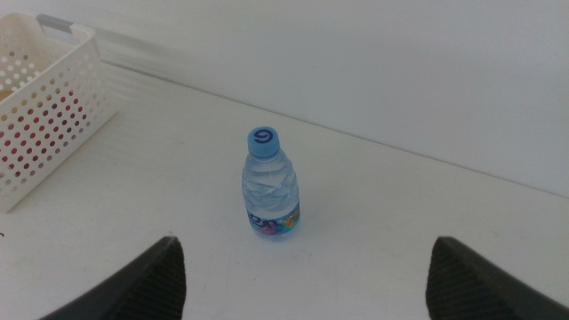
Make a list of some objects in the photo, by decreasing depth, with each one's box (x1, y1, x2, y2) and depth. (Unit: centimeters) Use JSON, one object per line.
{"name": "white plastic basket", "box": [0, 13, 115, 212], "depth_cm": 54.7}
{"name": "clear plastic water bottle", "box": [242, 127, 300, 240], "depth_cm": 41.8}

